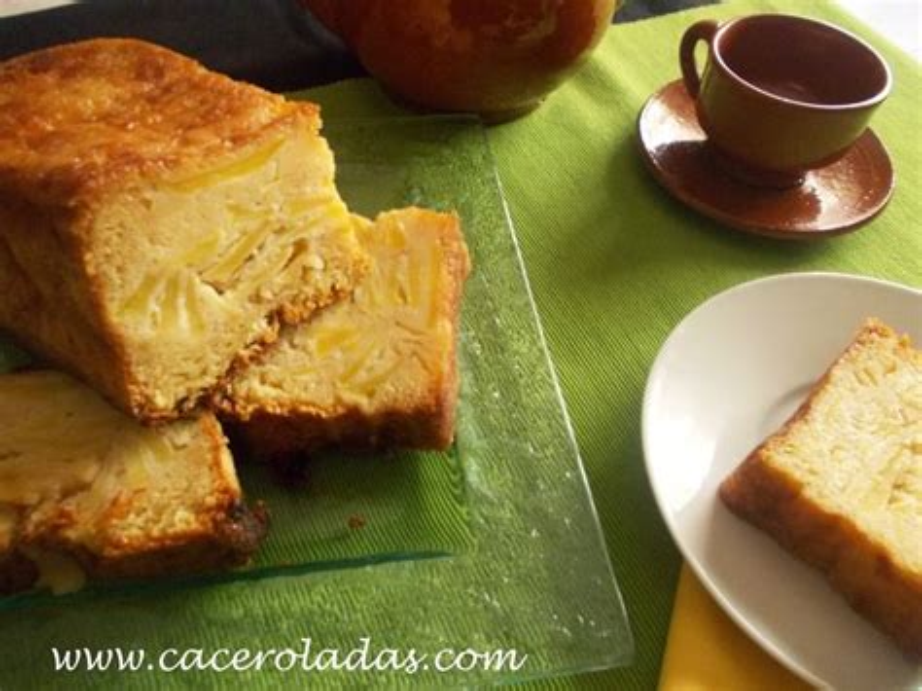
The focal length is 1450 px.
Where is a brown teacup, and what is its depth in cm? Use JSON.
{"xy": [780, 94], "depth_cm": 71.4}
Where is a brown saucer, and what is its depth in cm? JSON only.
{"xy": [759, 205], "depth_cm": 71.0}
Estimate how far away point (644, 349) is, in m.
0.656
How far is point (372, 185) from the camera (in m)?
0.684
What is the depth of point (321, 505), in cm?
57.1
